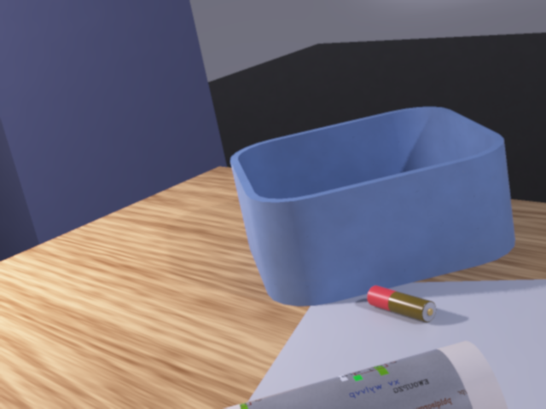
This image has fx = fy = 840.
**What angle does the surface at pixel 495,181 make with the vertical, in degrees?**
0

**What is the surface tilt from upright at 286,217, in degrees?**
0

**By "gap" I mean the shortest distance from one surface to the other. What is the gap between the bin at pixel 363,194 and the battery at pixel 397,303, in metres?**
0.017

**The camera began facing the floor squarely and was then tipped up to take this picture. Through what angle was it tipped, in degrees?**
72

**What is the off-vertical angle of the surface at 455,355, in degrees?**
88

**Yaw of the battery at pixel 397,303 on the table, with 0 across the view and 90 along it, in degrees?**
50

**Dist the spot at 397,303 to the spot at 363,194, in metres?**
0.079

